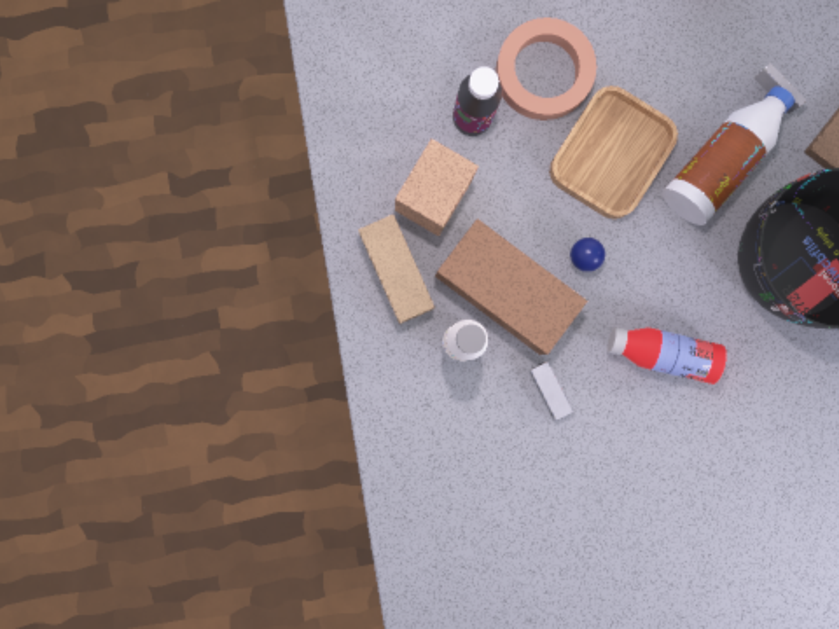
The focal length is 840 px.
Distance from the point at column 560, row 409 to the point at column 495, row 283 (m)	0.166 meters
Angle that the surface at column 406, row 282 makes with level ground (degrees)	0°
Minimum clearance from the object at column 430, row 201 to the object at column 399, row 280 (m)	0.010 meters
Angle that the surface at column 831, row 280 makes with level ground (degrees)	0°
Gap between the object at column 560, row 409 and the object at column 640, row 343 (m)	0.066 meters
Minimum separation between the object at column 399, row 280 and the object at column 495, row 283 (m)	0.017 meters
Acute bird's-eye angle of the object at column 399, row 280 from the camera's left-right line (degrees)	66°
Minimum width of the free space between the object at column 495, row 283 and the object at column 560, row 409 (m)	0.009 meters
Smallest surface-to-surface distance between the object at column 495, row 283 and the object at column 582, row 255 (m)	0.030 meters
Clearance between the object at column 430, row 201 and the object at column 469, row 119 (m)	0.042 meters
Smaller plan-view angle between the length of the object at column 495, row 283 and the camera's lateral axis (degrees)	37°
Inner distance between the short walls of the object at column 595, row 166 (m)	0.123 meters
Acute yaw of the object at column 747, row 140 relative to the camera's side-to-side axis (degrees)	48°
